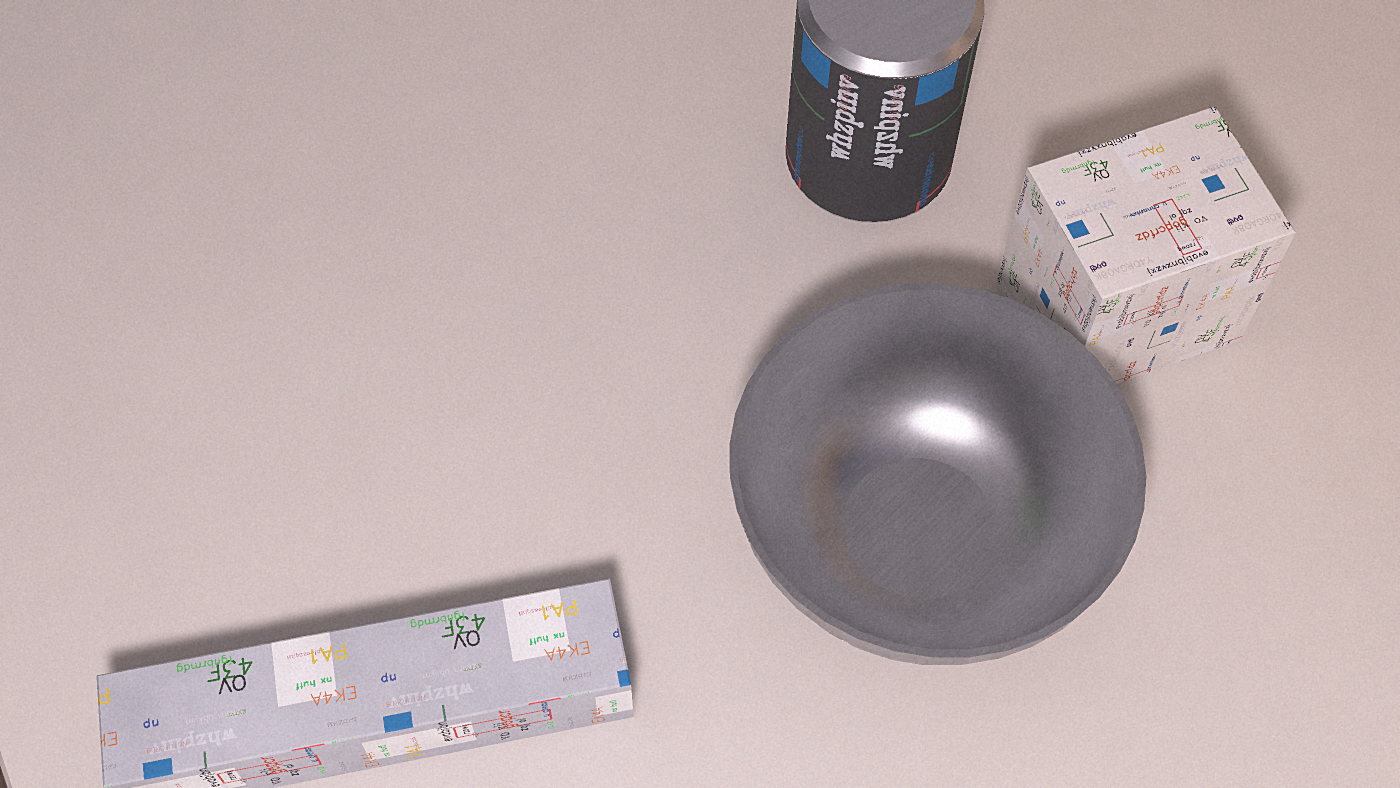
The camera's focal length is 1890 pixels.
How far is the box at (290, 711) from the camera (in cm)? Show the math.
Actual size: about 18.9 cm
Endpoints: (101, 747), (623, 648)
Size in pixels = sqrt((623 - 101)^2 + (747 - 648)^2) = 531 px
Depth = focal length * actual size / size in pixels = 1890 * 18.9 / 531 = 67.3 cm
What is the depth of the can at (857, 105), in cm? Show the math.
Actual size: about 7.2 cm
Endpoints: (789, 100), (962, 114)
Size in pixels = sqrt((962 - 789)^2 + (114 - 100)^2) = 174 px
Depth = focal length * actual size / size in pixels = 1890 * 7.2 / 174 = 78.2 cm
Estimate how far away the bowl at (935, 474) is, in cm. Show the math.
Actual size: about 15.3 cm
Endpoints: (730, 474), (1145, 474)
Size in pixels = 1145 - 730 = 415 px
Depth = focal length * actual size / size in pixels = 1890 * 15.3 / 415 = 69.7 cm
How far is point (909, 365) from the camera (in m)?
0.762
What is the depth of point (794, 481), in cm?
75.0
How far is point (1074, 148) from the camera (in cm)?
84.5
